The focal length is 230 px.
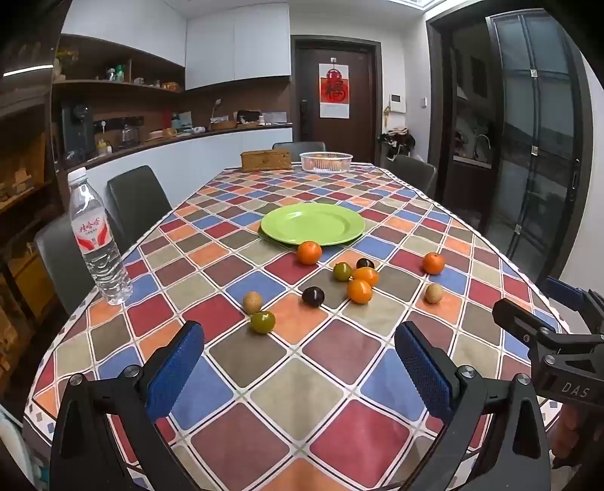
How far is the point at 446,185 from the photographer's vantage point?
1.839 metres

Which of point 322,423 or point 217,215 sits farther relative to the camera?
point 217,215

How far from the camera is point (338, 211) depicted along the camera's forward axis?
21.80 inches

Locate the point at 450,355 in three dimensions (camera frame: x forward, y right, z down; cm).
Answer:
(21.6, 17.9, 11.7)

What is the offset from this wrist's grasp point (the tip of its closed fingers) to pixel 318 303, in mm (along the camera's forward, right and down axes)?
(164, 24, 25)

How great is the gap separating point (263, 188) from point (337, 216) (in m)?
0.385

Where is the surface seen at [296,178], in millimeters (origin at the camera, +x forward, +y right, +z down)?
(947, -15, -333)

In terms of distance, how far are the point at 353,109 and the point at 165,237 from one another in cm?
256.1

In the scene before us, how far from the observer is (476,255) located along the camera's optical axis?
0.406m

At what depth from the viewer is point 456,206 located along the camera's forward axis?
2025mm

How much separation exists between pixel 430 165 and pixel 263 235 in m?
0.738

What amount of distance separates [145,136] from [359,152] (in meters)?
2.293

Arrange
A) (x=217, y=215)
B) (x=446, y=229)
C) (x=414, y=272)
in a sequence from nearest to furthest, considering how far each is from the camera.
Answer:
(x=414, y=272)
(x=446, y=229)
(x=217, y=215)

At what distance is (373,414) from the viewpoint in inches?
6.76

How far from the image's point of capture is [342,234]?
462 millimetres

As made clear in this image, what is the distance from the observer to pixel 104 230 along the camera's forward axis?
0.814 feet

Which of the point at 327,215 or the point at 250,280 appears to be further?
the point at 327,215

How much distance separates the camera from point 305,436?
0.159m

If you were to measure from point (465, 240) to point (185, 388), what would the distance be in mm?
615

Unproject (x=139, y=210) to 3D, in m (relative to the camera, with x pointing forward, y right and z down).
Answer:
(0.958, -0.812, -0.232)

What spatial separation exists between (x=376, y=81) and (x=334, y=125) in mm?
755

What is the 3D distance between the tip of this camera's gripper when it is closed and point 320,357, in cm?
13.0

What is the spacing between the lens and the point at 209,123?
2.055 meters

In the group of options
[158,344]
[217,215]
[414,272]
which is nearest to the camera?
[158,344]

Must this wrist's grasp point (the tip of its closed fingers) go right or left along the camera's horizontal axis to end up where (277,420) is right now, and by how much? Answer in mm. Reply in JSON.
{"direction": "left", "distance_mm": 20}

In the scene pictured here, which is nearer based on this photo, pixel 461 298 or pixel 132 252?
pixel 461 298

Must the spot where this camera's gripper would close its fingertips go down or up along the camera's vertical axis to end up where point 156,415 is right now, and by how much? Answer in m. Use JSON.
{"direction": "down", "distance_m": 0.019}
